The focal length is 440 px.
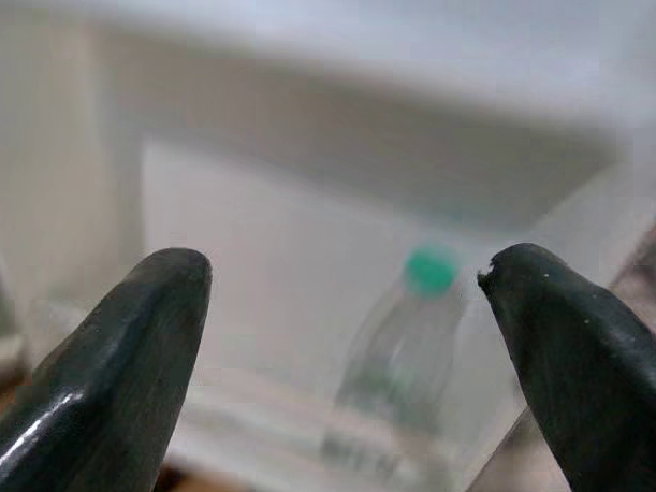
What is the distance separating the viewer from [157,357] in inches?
2.74

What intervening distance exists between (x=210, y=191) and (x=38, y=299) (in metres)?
0.162

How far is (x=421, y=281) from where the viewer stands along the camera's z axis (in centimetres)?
26.0

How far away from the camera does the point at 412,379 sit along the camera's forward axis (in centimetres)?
29.3

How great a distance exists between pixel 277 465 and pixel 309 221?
19.3cm

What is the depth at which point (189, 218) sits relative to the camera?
12.10 inches

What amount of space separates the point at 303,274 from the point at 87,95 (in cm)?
18.3

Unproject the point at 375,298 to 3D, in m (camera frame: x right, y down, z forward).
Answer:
(0.030, 0.034, 0.279)

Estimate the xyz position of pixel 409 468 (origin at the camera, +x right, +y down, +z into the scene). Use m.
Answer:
(0.057, 0.158, 0.305)

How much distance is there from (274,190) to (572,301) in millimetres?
216

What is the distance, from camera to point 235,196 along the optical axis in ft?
0.928

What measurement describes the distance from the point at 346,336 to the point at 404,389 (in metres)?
0.054

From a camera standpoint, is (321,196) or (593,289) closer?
(593,289)

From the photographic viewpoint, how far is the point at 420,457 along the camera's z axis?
30.5cm

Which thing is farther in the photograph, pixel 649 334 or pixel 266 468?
pixel 266 468

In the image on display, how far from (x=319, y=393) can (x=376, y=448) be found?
0.057m

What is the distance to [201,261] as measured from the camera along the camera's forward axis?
0.306ft

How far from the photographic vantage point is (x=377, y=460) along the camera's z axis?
0.312 m

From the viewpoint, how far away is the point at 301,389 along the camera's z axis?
0.338 m

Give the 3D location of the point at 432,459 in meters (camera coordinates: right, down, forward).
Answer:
(0.073, 0.149, 0.302)

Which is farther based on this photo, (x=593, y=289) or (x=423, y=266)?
(x=423, y=266)
